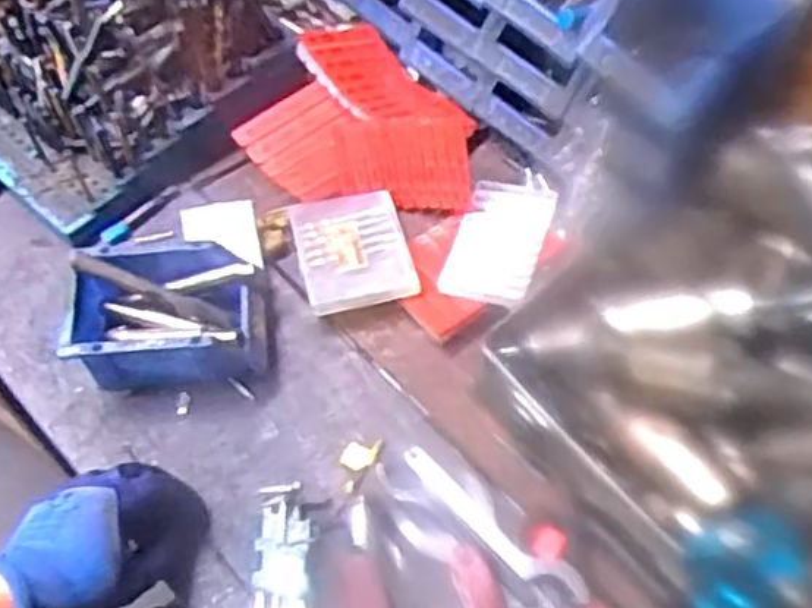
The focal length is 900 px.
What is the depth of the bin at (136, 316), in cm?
75.7
